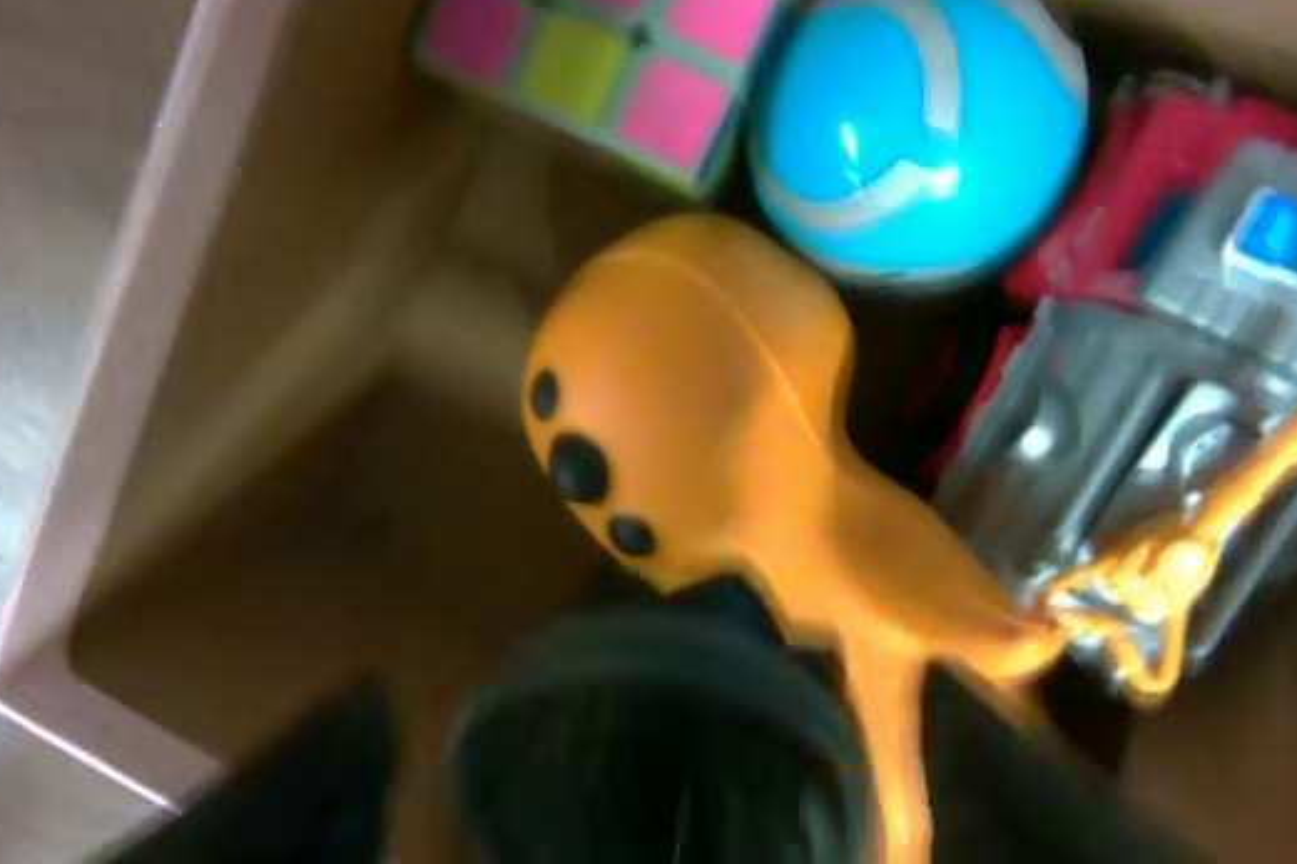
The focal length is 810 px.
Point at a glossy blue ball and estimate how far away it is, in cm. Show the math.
Location: (914, 103)
Opposite edges: (750, 130), (1084, 130)
Span in pixels = 1084 − 750 = 334 px
Real span ≈ 5.5 cm
Distance from the camera = focal length × real span ÷ span in pixels = 810 × 5.5 ÷ 334 = 13.3 cm
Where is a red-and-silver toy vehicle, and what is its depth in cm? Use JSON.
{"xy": [1188, 319], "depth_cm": 11.9}
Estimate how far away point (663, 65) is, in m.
0.136
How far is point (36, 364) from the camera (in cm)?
22.9
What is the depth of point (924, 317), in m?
0.190
